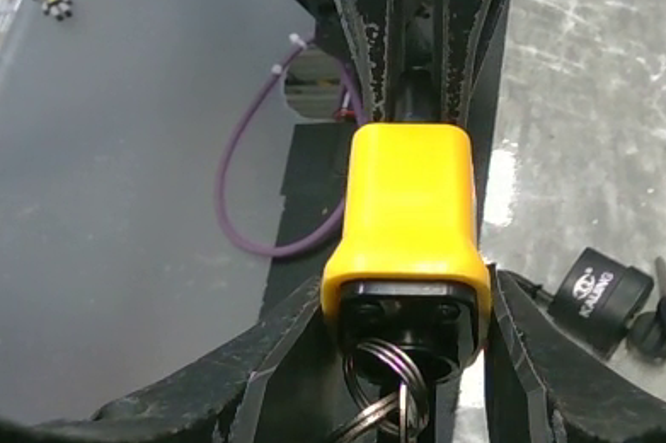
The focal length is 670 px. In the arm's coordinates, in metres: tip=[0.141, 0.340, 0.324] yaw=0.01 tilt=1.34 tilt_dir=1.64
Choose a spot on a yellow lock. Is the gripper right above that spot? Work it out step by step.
Yellow lock: at (409, 222)
Where the gripper would land: (410, 285)
Error right in the picture: about 0.010 m
Error up in the picture: about -0.001 m
Picture right, in the arm's axes = (cos(yaw), sin(yaw)) = (cos(0.01), sin(0.01)) = (1.000, 0.010)
Picture up, in the arm's axes = (-sin(yaw), cos(yaw)) = (-0.010, 1.000)
Move = error right * picture right + error up * picture up = 0.010 * (1.000, 0.010) + (-0.001) * (-0.010, 1.000) = (0.010, -0.001) m
Target = tip + move = (0.141, 0.340) + (0.010, -0.001) = (0.151, 0.339) m
Distance to move = sqrt(0.010^2 + (-0.001)^2) = 0.010 m
Lined up (within 0.02 m)? 0.010 < 0.02, so yes
